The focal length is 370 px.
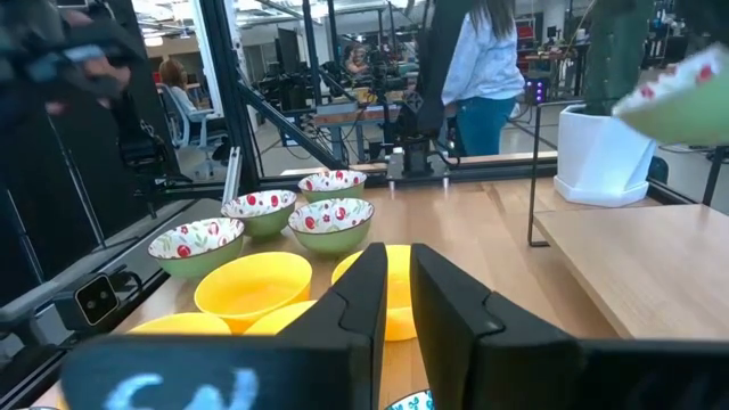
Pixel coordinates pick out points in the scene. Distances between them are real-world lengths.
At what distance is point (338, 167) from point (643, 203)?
1.603 feet

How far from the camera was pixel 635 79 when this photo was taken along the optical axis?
474mm

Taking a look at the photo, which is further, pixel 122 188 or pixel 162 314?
pixel 122 188

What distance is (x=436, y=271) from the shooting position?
0.278ft

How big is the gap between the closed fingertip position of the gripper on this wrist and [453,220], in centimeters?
43.7

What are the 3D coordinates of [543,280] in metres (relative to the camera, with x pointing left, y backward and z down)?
(-0.186, -0.380, 0.083)

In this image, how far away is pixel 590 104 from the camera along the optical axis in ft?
1.645

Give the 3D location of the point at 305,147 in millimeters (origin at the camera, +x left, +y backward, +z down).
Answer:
(112, -712, -103)

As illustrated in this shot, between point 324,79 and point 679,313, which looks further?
point 324,79

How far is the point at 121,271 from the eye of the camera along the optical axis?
1.340 feet

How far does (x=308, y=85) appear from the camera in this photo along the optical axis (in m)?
1.896

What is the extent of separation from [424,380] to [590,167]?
38.2 cm

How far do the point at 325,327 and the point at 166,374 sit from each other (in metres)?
0.028

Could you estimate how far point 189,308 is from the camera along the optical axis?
0.395 metres

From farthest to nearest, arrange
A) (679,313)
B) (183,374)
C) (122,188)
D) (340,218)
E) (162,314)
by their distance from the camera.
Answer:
(122,188)
(340,218)
(162,314)
(679,313)
(183,374)

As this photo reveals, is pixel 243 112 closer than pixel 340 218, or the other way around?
pixel 340 218

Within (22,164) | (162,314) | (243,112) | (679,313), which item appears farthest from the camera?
(22,164)

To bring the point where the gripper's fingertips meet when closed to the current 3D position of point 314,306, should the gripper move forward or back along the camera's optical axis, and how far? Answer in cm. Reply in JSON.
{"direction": "back", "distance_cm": 4.3}

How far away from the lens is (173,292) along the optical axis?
0.427 m

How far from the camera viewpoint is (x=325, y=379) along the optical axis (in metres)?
0.034

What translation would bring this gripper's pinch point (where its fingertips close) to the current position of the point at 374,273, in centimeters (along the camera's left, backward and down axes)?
(0.8, 2.8, -0.2)

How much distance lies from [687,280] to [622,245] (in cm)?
6.4

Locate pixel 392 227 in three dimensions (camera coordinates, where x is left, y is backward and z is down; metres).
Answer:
(-0.041, -0.533, 0.038)

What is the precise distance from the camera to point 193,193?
2.422 feet

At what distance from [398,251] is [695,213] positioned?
0.329 m

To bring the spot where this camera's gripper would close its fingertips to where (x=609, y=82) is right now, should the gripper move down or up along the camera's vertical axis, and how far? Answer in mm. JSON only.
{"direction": "up", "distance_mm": 172}

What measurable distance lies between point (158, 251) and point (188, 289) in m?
0.059
